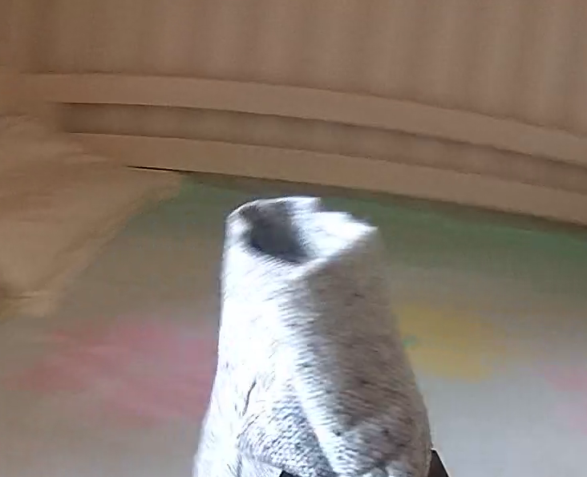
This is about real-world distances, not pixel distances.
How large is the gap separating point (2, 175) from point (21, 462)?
2.274ft

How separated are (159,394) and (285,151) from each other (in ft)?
2.615

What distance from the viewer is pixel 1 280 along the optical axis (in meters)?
0.729

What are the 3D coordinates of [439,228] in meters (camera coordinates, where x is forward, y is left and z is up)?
(1.218, -0.296, 0.023)

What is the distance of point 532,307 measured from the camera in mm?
889

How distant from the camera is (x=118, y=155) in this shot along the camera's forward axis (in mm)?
1305

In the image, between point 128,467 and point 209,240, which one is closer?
point 128,467

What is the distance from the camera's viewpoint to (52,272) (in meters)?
0.807

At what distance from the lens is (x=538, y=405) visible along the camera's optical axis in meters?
0.612

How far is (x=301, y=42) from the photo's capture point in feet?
4.182

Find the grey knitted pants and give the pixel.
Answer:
[317, 394]

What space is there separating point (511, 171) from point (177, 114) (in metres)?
0.743

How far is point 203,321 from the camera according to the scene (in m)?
0.753

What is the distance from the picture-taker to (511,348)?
2.452ft

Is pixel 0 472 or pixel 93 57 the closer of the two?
pixel 0 472

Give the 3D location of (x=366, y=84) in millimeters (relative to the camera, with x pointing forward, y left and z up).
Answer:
(1283, -149, 337)

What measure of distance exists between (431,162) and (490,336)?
0.591 metres

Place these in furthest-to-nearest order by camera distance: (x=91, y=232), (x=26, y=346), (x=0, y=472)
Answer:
(x=91, y=232) → (x=26, y=346) → (x=0, y=472)
